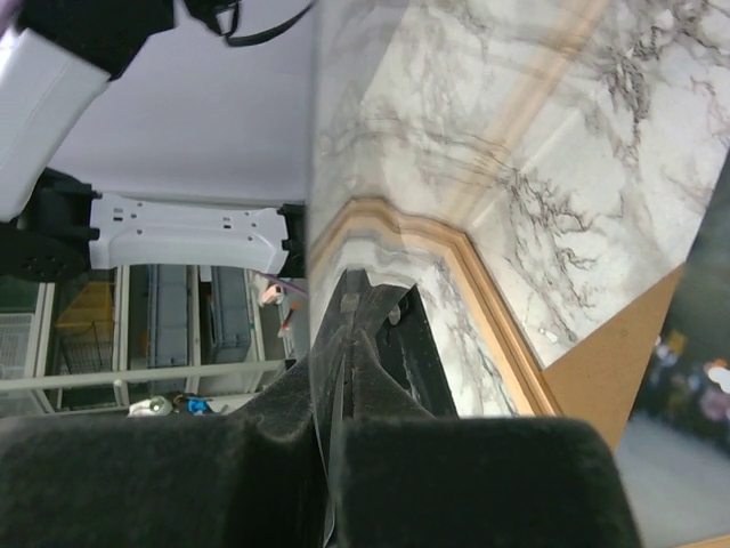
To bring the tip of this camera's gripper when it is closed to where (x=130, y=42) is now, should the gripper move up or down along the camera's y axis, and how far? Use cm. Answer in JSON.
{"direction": "up", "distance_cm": 16.2}

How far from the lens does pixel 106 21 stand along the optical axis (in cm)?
25.6

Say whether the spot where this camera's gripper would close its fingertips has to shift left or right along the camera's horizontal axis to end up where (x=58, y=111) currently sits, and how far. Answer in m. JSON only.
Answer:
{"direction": "left", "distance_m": 0.206}

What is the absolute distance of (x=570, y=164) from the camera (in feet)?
1.099

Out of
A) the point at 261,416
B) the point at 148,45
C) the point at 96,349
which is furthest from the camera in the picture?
the point at 96,349

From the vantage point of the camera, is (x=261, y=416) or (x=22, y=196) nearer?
(x=261, y=416)

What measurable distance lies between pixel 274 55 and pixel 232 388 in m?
2.002

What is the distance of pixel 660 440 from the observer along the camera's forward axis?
10.59 inches

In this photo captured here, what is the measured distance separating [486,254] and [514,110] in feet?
0.424

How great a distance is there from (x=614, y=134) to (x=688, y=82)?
1.97 inches

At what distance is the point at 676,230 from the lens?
265 millimetres

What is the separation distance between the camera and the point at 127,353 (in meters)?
2.009

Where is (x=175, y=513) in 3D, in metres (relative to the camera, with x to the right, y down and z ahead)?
(-0.013, 0.016, 0.030)

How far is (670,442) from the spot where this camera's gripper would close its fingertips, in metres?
0.233

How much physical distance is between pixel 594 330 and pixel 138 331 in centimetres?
216.6

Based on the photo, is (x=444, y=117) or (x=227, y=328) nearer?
(x=444, y=117)

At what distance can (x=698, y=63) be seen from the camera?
255mm

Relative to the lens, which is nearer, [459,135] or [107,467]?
[107,467]

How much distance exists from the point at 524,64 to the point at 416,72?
18.2cm

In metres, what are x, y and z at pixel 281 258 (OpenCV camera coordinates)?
(-0.101, -0.022, 0.519)

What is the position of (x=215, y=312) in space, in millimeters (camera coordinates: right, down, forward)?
(-786, 179, 2284)

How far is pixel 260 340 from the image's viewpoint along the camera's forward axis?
2290mm

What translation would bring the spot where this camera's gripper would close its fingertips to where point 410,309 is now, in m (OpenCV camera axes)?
(0.057, 0.021, 0.401)

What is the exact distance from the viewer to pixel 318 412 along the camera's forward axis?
0.078 meters

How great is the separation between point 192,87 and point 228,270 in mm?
1886

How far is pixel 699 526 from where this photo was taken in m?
0.250

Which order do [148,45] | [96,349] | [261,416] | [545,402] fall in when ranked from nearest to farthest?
[261,416], [545,402], [148,45], [96,349]
